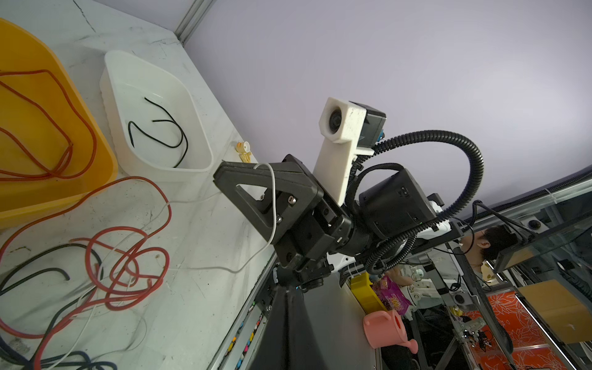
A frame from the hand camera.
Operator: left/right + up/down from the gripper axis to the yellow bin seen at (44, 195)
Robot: Left by 31 centimeters and down by 5 centimeters.
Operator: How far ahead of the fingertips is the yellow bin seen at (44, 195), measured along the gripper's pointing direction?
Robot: 17 centimeters.
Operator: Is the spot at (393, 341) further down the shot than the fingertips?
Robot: Yes.
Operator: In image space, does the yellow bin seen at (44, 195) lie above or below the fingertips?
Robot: Above.
